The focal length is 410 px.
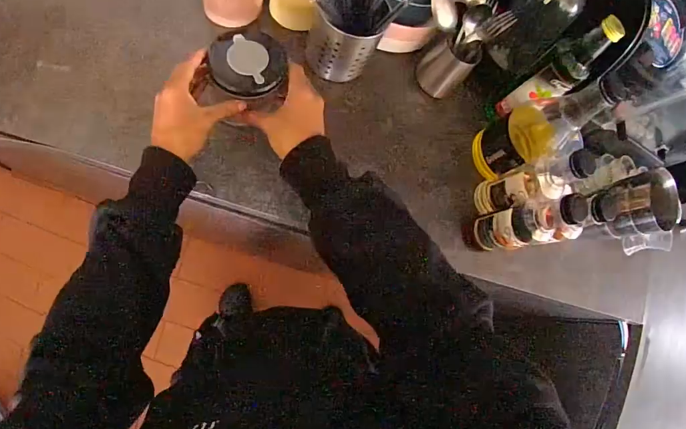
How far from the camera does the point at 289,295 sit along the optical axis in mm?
1229

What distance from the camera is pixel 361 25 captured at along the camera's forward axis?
0.466 meters

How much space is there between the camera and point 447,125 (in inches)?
23.86

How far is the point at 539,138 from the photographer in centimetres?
53.5

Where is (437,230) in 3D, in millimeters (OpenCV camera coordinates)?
(131, 23, 560)

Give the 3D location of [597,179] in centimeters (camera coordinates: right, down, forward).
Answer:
(41.9, -5.0, 57.2)

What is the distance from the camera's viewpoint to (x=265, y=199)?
0.522 metres

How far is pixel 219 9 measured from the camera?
1.635ft

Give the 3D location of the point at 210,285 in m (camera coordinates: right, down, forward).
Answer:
(-0.423, 0.235, 1.272)

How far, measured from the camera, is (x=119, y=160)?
49.6 centimetres

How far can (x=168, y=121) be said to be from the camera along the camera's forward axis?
0.380 metres

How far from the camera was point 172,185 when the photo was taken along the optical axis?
0.376 metres
